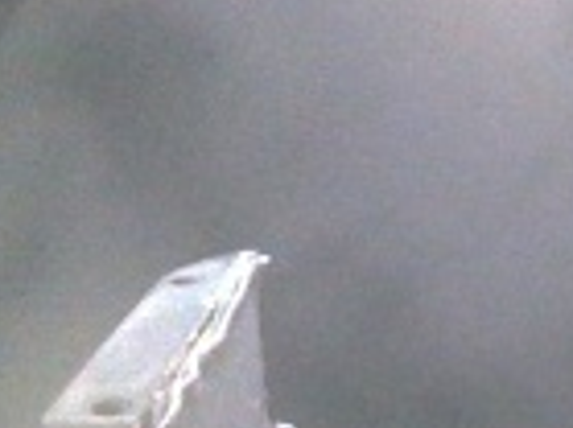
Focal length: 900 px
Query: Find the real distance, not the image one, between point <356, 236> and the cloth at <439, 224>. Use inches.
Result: 0.7 in
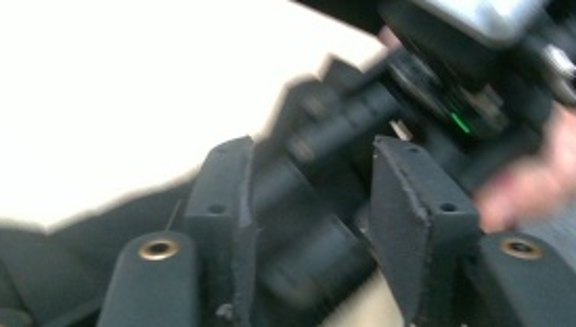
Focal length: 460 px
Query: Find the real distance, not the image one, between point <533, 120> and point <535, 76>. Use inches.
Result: 0.6 in
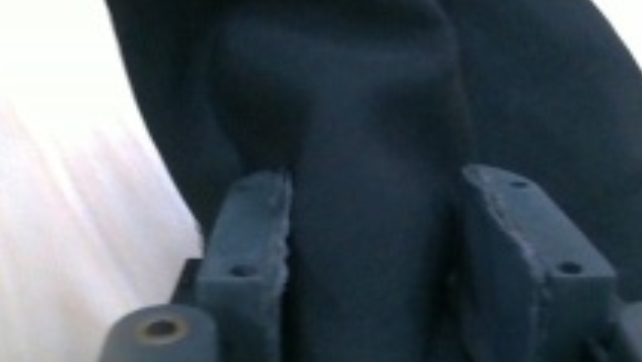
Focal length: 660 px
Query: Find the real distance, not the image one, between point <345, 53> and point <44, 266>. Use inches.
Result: 4.6 in
